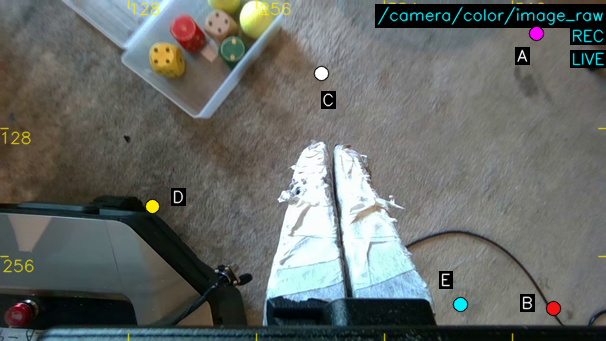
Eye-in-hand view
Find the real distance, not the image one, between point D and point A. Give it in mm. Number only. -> 905
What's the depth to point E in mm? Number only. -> 650
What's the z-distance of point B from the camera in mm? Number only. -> 661
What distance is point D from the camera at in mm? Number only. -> 631
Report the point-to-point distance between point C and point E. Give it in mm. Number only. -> 575
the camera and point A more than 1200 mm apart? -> No.
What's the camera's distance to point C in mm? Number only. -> 642
